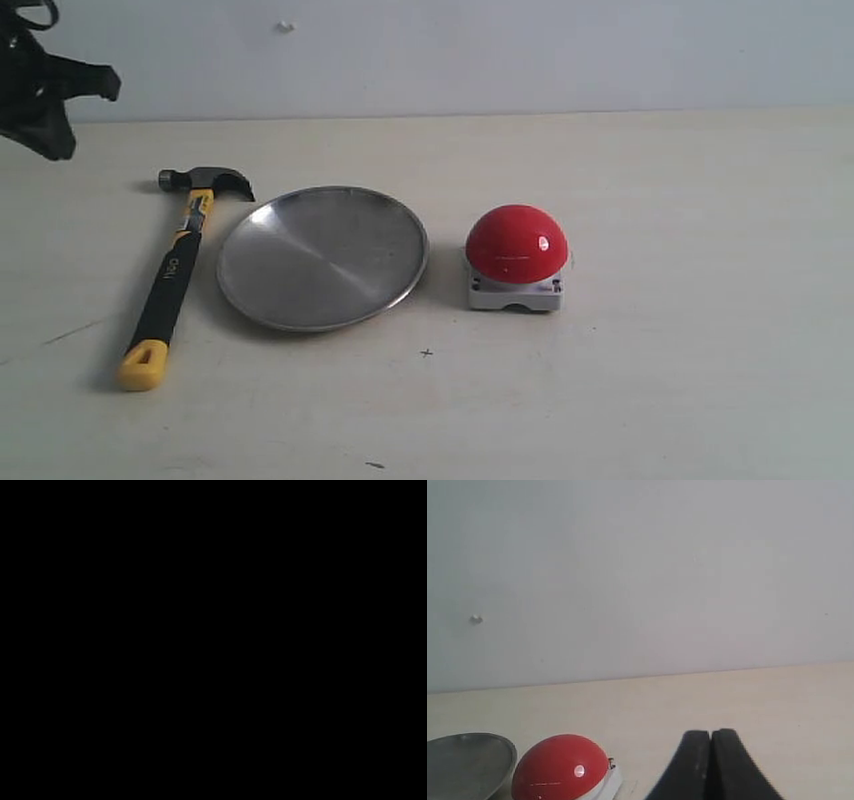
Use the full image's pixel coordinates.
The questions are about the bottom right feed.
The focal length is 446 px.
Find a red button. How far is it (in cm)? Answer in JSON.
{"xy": [560, 769], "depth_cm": 41.0}
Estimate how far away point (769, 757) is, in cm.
48.5
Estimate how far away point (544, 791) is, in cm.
40.0
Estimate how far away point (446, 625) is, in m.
0.725
